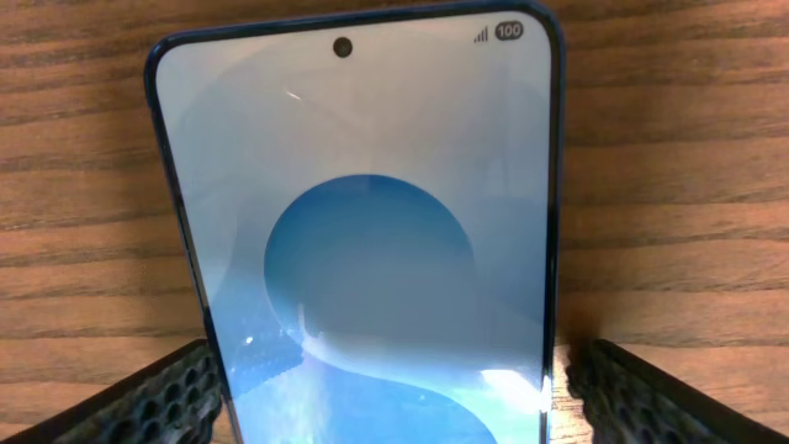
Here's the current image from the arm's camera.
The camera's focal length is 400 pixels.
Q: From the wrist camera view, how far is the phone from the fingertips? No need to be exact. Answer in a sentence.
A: I'd put it at 6 cm.
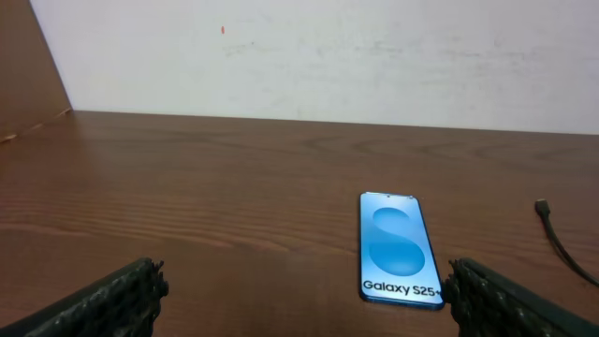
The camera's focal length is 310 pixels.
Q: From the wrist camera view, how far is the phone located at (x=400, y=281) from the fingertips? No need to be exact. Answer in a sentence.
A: I'd put it at 22 cm.
